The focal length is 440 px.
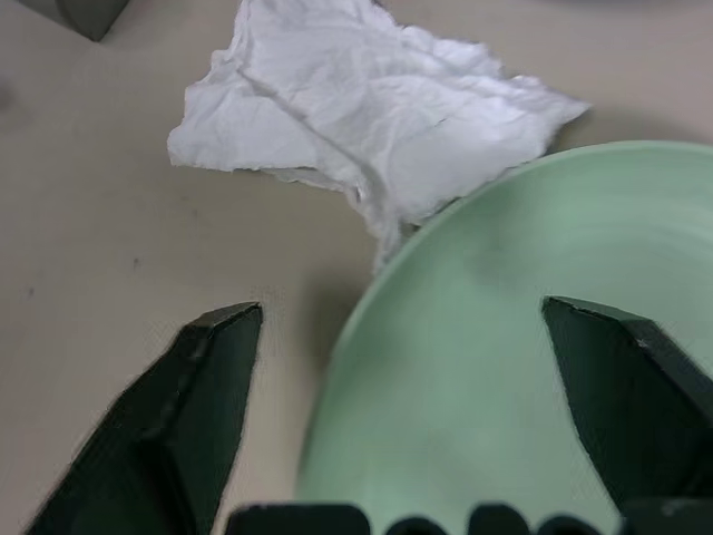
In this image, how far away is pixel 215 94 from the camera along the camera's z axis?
5.50 inches

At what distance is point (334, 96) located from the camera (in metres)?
0.138

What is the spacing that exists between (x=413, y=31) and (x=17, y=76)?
0.131 metres

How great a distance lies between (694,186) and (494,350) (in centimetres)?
8.1

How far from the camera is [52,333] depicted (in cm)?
13.2

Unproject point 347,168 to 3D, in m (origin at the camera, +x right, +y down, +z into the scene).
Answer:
(-0.001, -0.031, 0.135)

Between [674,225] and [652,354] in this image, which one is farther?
[674,225]

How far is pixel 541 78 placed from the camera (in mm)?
144

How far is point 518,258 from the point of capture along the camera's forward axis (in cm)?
13.2

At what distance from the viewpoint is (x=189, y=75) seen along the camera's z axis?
5.56 inches

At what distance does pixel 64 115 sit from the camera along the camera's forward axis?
0.140 meters

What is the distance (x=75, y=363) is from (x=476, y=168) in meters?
0.135

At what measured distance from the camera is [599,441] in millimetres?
81

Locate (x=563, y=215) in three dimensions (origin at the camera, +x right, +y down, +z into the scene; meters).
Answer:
(0.065, -0.016, 0.132)

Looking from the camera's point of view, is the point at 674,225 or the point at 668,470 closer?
the point at 668,470

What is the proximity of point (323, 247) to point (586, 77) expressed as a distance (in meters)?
0.105

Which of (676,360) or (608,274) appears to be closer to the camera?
(676,360)

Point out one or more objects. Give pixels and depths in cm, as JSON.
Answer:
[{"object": "crumpled white tissue", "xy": [368, 106], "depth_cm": 13.7}]
